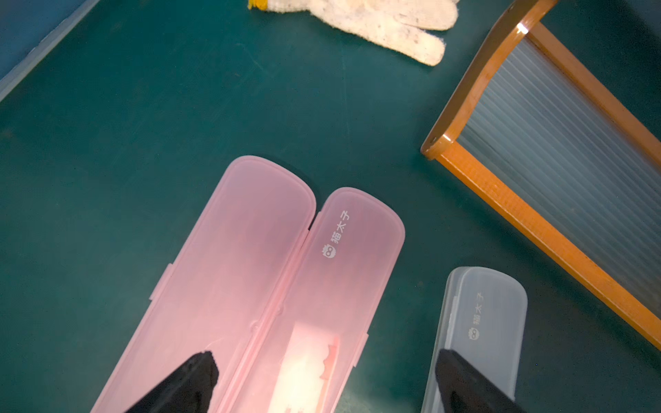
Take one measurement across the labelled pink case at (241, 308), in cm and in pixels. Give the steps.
Real span ≈ 15.9 cm
Edge pixels: (166, 269), (352, 366)
Apparent span = √((352 - 166)² + (366 - 269)²) = 210 px
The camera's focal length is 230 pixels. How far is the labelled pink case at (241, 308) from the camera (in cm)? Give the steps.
Depth = focal length · real span / apparent span = 230 · 15.9 / 210 = 17.4 cm
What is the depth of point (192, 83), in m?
0.189
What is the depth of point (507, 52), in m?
0.185
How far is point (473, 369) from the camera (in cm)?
7.9
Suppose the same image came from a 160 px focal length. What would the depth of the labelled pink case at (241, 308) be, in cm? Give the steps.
Depth = focal length · real span / apparent span = 160 · 15.9 / 210 = 12.1 cm
